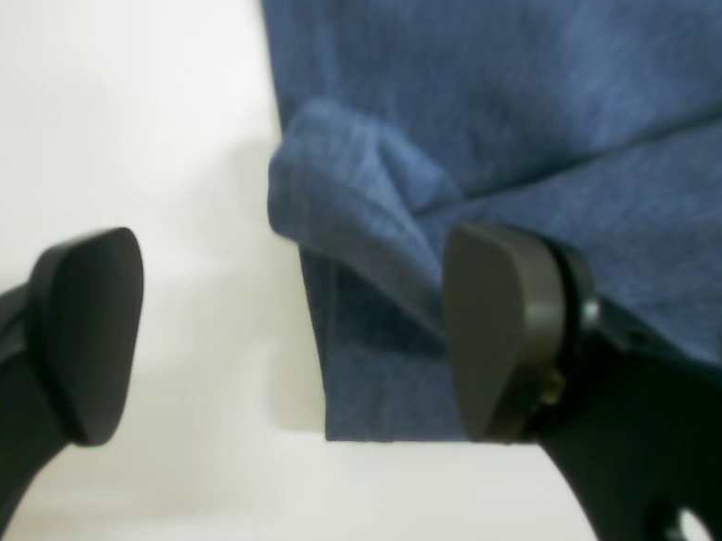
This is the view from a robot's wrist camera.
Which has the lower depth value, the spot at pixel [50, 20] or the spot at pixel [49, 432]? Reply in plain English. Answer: The spot at pixel [49, 432] is closest.
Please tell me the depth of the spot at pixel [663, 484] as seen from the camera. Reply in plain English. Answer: Approximately 6.8cm.
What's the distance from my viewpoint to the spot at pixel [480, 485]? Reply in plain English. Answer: 17.6cm or so.
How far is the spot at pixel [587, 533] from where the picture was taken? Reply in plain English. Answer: It's about 16.9cm away.
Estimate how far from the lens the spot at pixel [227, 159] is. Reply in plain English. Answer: Somewhere near 18.6cm.
